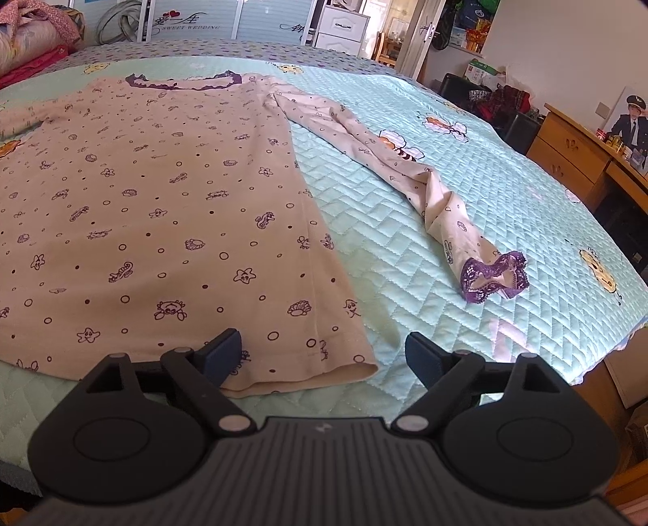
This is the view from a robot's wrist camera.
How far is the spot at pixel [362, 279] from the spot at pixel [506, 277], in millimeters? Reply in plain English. distance from the spot at pixel [362, 279] to the spot at pixel [506, 277] is roughly 120 millimeters
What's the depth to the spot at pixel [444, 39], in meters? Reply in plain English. The spot at pixel [444, 39] lies at roughly 2.019 meters from the camera.
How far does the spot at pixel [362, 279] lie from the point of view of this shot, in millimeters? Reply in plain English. Measured from the camera, the spot at pixel [362, 279] is 200 millimeters away.
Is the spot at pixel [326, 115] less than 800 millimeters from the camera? yes
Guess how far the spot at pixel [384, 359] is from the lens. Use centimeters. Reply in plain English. Looking through the camera, the spot at pixel [384, 359] is about 16.0 centimeters away.
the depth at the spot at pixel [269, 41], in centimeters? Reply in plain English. In this image, the depth of the spot at pixel [269, 41] is roughly 184.3 centimeters.
